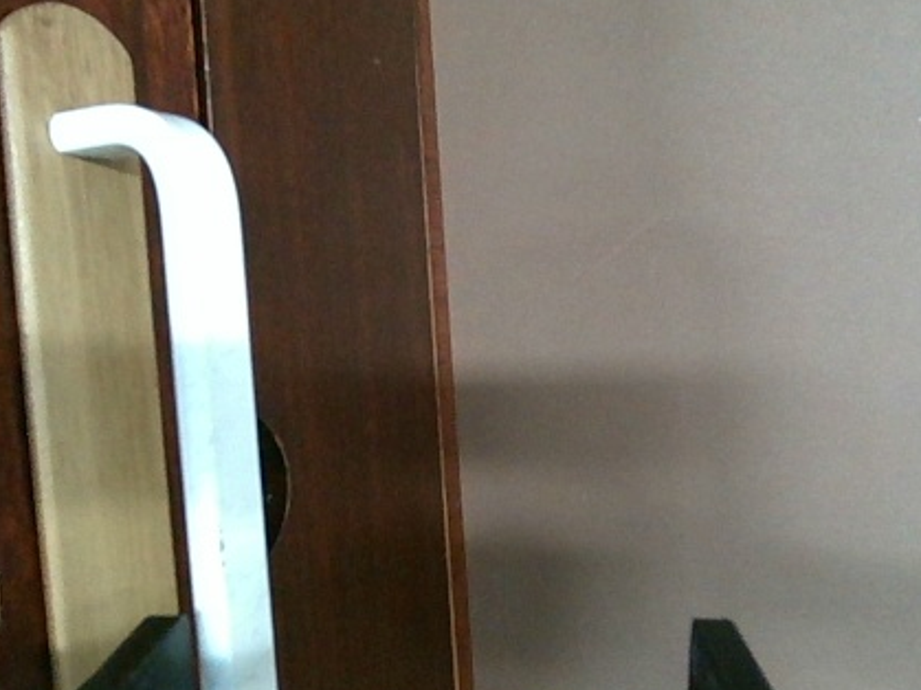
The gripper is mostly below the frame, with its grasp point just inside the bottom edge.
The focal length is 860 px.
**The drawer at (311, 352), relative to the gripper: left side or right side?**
left

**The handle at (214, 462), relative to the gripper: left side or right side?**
left

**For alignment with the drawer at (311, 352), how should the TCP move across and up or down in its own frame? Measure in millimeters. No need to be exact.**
left: 39 / up: 53

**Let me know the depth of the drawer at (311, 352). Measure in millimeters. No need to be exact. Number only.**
230

